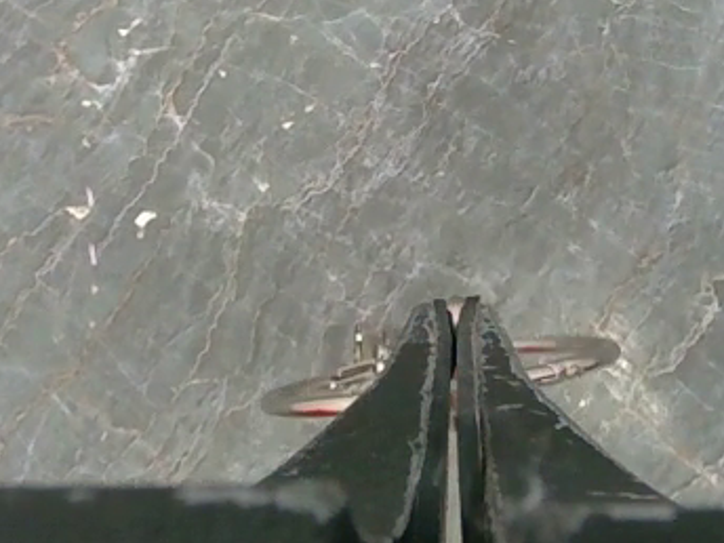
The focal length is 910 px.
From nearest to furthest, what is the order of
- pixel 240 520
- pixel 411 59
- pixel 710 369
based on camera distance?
pixel 240 520 < pixel 710 369 < pixel 411 59

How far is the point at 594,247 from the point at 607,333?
0.033 metres

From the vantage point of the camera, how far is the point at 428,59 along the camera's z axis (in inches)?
13.80

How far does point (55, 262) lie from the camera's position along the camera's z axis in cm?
35.6

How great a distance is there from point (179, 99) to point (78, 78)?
0.040 meters

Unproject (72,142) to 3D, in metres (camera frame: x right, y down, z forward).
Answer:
(-0.109, -0.050, 0.360)

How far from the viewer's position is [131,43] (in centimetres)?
36.2

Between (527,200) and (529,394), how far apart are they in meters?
0.245

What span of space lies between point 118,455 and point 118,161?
0.110 metres

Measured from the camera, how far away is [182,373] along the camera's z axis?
0.347 meters

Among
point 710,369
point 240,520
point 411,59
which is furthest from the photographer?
point 411,59

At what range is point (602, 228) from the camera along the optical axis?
33.9 centimetres

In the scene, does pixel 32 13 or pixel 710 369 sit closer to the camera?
pixel 710 369

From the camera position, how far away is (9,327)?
1.164ft

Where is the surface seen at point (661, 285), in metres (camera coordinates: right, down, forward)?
(0.114, 0.005, 0.335)

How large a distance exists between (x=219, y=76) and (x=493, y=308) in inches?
5.45

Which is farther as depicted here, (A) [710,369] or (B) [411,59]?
(B) [411,59]

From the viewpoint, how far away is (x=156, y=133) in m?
0.357

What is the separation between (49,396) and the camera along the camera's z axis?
1.151 feet

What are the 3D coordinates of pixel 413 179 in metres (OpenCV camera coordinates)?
(0.020, -0.035, 0.347)

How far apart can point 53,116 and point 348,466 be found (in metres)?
0.308

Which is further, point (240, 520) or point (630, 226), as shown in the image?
point (630, 226)

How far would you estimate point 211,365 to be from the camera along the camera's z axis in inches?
13.66
